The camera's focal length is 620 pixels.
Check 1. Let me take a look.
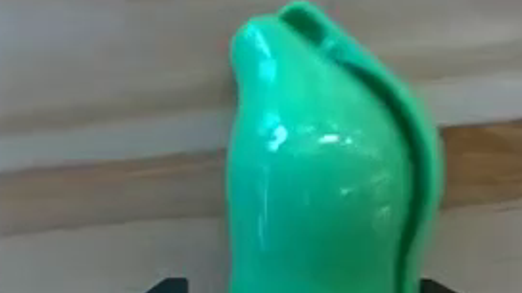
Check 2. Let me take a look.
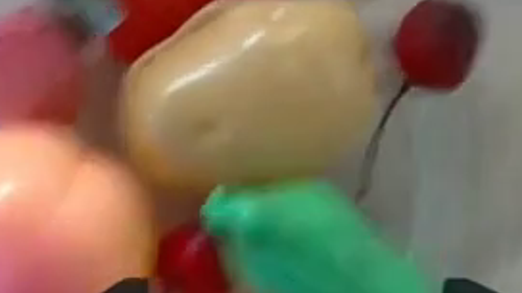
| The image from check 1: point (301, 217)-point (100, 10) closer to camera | Point (301, 217) |
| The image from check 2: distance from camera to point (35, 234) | 5 inches |
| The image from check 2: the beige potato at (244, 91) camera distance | 5 inches |
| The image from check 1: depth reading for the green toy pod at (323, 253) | 3 inches |
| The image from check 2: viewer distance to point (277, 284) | 5 inches |
